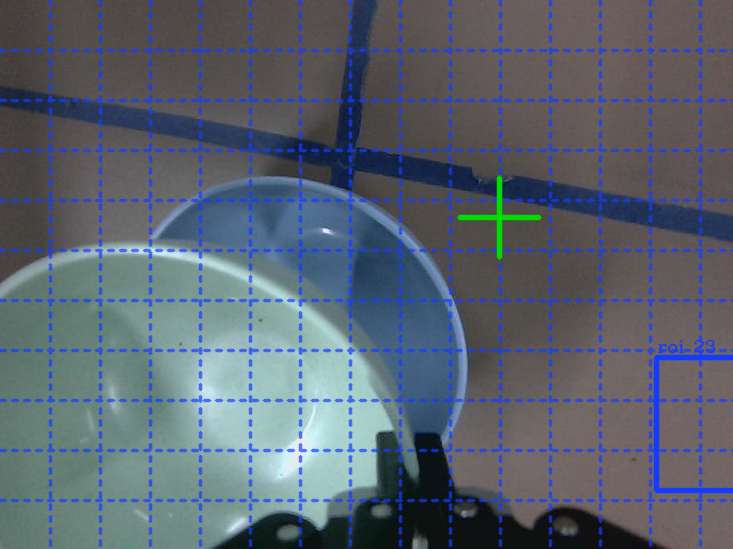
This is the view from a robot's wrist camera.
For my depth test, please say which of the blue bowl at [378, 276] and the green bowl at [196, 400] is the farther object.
I'd go with the blue bowl.
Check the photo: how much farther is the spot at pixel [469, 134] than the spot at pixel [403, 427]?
The gap is 74 millimetres.
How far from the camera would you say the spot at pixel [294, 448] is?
I'd estimate 191 millimetres.
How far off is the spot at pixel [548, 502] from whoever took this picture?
Estimated at 252 millimetres.
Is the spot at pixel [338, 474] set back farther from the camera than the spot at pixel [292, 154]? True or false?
False.
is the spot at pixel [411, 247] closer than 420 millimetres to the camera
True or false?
True.
